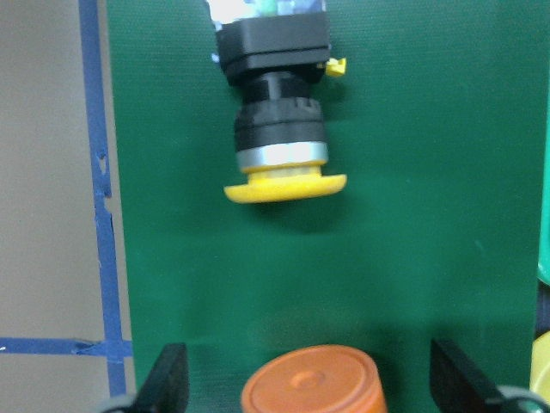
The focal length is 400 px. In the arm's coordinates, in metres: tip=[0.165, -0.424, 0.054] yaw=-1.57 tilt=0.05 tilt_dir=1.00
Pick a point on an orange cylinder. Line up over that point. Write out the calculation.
Orange cylinder: pixel (311, 382)
Spot straight below the gripper: (306, 350)
Gap right in the picture: about 0.001 m
Gap up in the picture: about 0.002 m
Picture right, in the arm's axes = (cos(yaw), sin(yaw)) = (cos(-1.57), sin(-1.57)) = (0.001, -1.000)
Picture up, in the arm's axes = (-sin(yaw), cos(yaw)) = (1.000, 0.001)
Move = gap right * picture right + gap up * picture up = 0.001 * (0.001, -1.000) + 0.002 * (1.000, 0.001) = (0.002, -0.001) m
Target = tip + move = (0.165, -0.424) + (0.002, -0.001) = (0.167, -0.425) m
Distance to move = sqrt(0.002^2 + (-0.001)^2) = 0.002 m
Lined up to begin with (within 0.02 m)? 0.002 < 0.02, so yes
